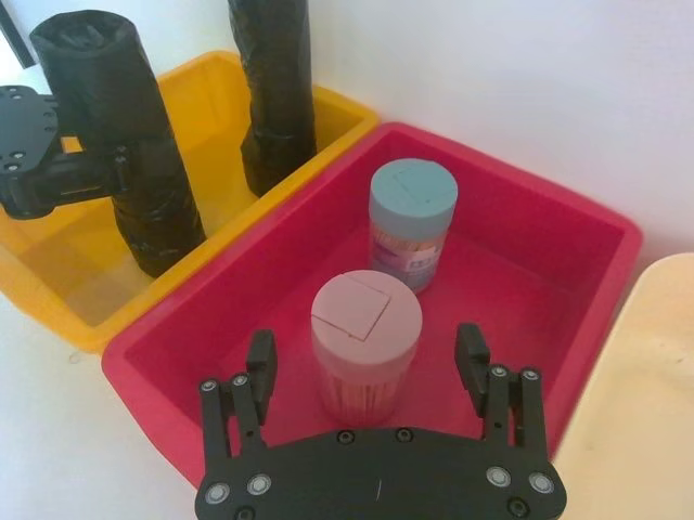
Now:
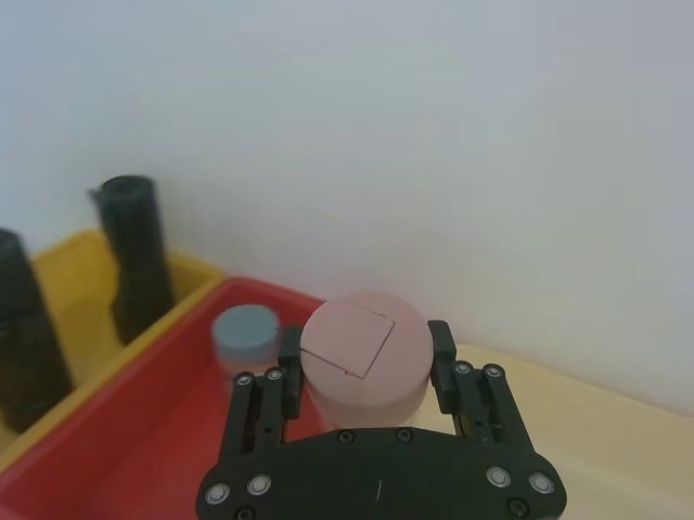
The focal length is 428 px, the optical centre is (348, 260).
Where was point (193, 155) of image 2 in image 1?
out of view
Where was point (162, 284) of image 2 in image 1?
[304, 121]
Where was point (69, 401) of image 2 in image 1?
[198, 254]
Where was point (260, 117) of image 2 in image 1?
out of view
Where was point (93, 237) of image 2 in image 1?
[225, 61]
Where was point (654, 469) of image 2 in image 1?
out of view
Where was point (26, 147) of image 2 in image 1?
out of view
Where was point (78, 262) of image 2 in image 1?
[208, 91]
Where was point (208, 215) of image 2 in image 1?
[367, 30]
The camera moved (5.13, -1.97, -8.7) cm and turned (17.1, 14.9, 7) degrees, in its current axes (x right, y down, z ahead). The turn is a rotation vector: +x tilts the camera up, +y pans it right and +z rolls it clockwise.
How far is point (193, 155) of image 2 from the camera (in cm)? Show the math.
Same point in image 1: out of view, so can't triangulate
Depth ≈ 37.3 cm
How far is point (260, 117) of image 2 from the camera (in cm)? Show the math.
Same point in image 1: out of view, so can't triangulate
Depth ≈ 32.7 cm
